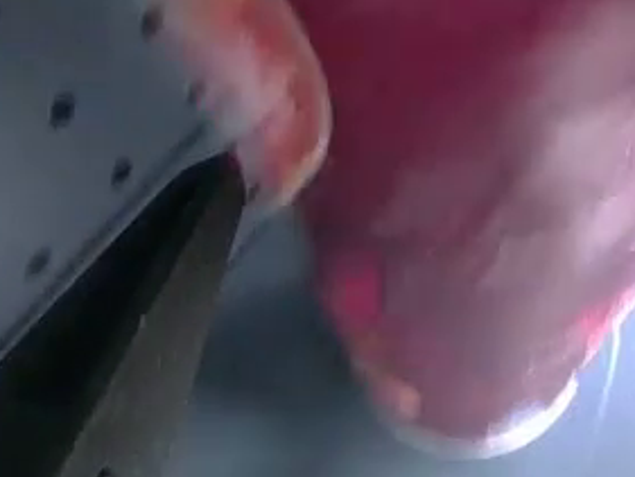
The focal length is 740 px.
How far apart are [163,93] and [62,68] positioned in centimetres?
2.7

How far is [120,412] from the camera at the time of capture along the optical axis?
0.088 m

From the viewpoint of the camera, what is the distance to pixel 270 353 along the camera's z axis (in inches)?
8.40

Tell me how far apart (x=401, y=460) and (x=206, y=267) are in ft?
0.355

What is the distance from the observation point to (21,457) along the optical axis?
0.079 metres

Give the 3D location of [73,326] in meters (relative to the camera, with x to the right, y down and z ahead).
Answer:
(-0.027, 0.010, 0.094)

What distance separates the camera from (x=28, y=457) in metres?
0.079

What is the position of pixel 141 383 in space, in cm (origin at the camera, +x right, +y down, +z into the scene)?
(-2.0, 1.7, 9.2)

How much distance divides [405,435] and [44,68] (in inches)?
4.83

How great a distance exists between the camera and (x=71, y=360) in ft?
0.298

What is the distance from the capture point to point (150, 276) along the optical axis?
0.098 m

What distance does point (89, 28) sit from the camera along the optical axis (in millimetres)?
148

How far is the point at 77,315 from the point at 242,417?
120mm

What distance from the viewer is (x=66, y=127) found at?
160mm

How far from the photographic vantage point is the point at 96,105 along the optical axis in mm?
161

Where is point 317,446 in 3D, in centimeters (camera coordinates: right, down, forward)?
(0.1, 5.5, 20.2)
